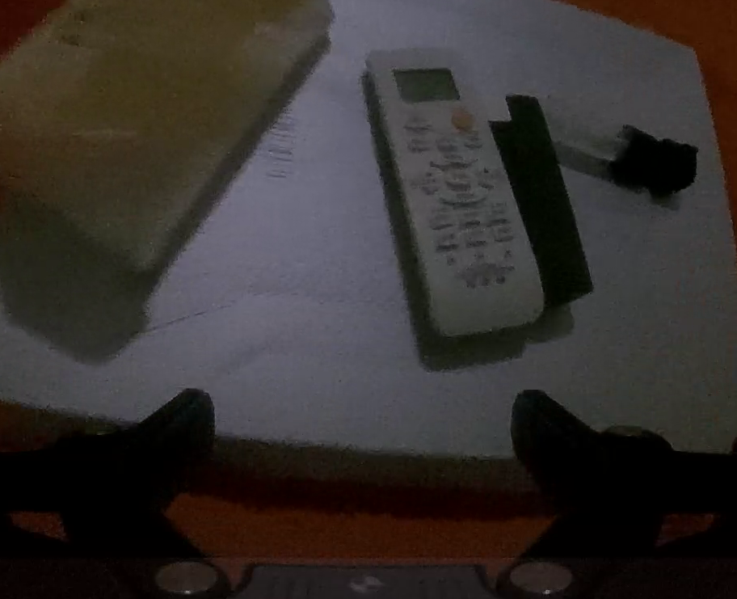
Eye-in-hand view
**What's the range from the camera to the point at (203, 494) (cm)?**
23.2

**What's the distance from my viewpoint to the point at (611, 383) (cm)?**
23.8

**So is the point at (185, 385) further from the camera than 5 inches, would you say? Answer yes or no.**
Yes

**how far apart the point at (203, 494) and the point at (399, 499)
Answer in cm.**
8.1

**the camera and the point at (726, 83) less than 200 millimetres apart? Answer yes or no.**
No

